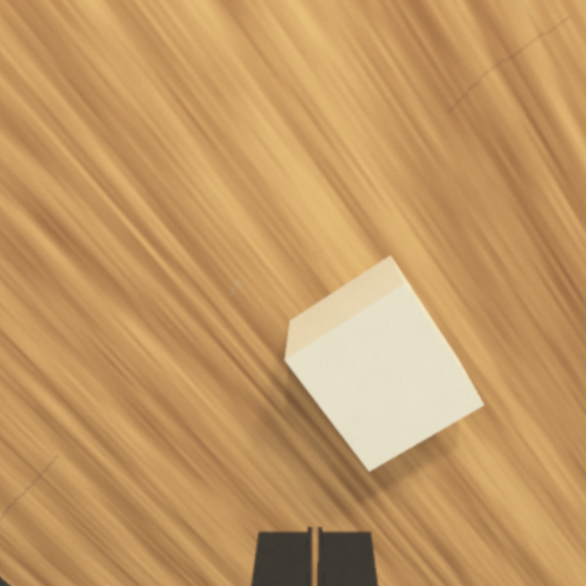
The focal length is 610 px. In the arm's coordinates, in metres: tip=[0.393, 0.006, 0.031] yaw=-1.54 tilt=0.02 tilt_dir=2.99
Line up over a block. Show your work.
Block: at (379, 366)
Spot straight below the gripper: (315, 376)
Offset right in the image ≈ 0.018 m
Offset up in the image ≈ 0.018 m
Image right, in the arm's axes = (cos(yaw), sin(yaw)) = (cos(-1.54), sin(-1.54)) = (0.031, -1.000)
Image up, in the arm's axes = (-sin(yaw), cos(yaw)) = (1.000, 0.031)
Move = offset right · image right + offset up · image up = 0.018 · (0.031, -1.000) + 0.018 · (1.000, 0.031) = (0.019, -0.017) m
Goal = tip + move = (0.393, 0.006) + (0.019, -0.017) = (0.412, -0.011) m
Length of the move = √(0.019² + (-0.017)²) = 0.025 m
Lined up to begin with (within 0.02 m)? 0.025 ≥ 0.02, so no
